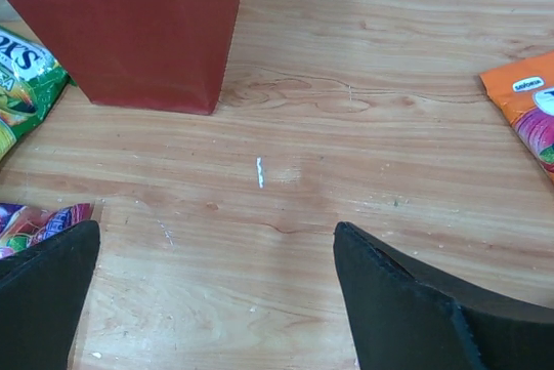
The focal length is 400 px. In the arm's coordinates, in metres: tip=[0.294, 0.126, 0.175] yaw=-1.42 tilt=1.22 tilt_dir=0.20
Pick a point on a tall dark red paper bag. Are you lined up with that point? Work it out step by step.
Tall dark red paper bag: at (135, 12)
Where the gripper would land, going straight down: (247, 279)
Offset right in the picture ≈ -0.054 m
Offset up in the picture ≈ 0.137 m
Picture right, in the arm's axes = (cos(yaw), sin(yaw)) = (cos(-1.42), sin(-1.42)) = (0.150, -0.989)
Picture up, in the arm's axes = (-sin(yaw), cos(yaw)) = (0.989, 0.150)
Move = offset right * picture right + offset up * picture up = -0.054 * (0.150, -0.989) + 0.137 * (0.989, 0.150) = (0.127, 0.074) m
Goal = tip + move = (0.294, 0.126) + (0.127, 0.074) = (0.421, 0.200) m
Distance to move = sqrt(0.127^2 + 0.074^2) = 0.147 m
Lined up (within 0.02 m)? 0.147 >= 0.02, so no
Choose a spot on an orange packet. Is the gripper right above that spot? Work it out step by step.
Orange packet: at (524, 87)
Where the gripper would land, going straight down: (247, 279)
Offset right in the picture ≈ 0.222 m
Offset up in the picture ≈ 0.144 m
Picture right, in the arm's axes = (cos(yaw), sin(yaw)) = (cos(-1.42), sin(-1.42)) = (0.150, -0.989)
Picture up, in the arm's axes = (-sin(yaw), cos(yaw)) = (0.989, 0.150)
Move = offset right * picture right + offset up * picture up = 0.222 * (0.150, -0.989) + 0.144 * (0.989, 0.150) = (0.176, -0.198) m
Goal = tip + move = (0.294, 0.126) + (0.176, -0.198) = (0.470, -0.072) m
Distance to move = sqrt(0.176^2 + (-0.198)^2) = 0.265 m
Lined up (within 0.02 m)? 0.265 >= 0.02, so no
